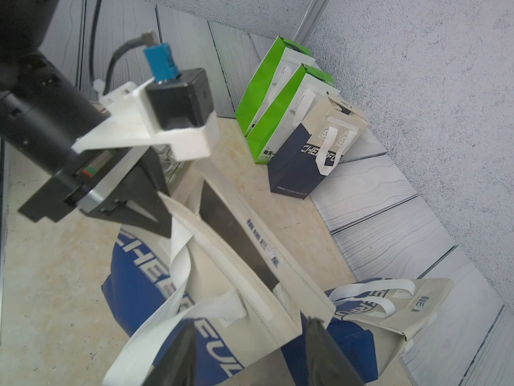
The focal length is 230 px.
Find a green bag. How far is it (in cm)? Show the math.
Pixel: (287, 54)
Edge pixels: (235, 111), (302, 46)
Span in pixels = √((302 - 235)² + (111 - 46)²) = 93 px
Real span ≈ 26.1 cm
Depth = focal length · real span / span in pixels = 230 · 26.1 / 93 = 64.5 cm
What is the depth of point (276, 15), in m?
0.642
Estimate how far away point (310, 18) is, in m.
0.665
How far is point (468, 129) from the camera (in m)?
0.454
